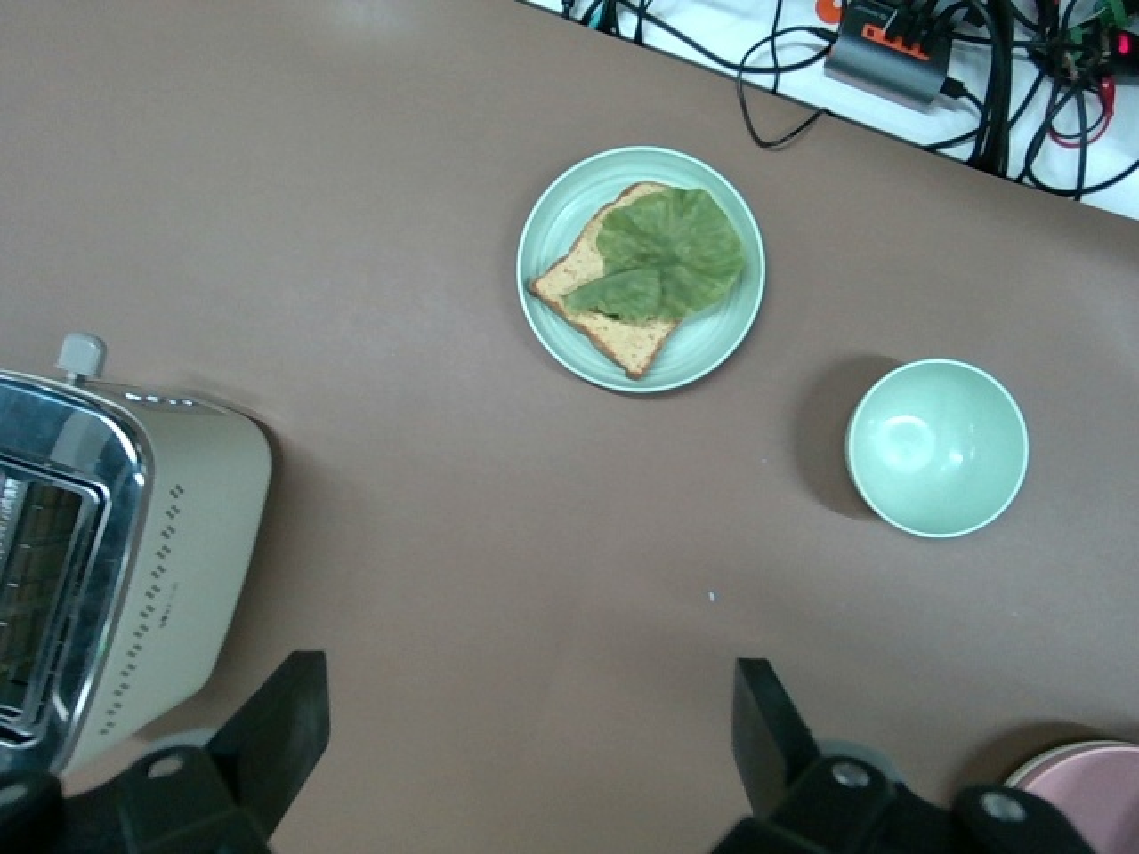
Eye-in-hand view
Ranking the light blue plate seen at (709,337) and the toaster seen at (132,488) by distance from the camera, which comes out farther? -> It would be the light blue plate.
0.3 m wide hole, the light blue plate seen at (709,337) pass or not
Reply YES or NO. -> YES
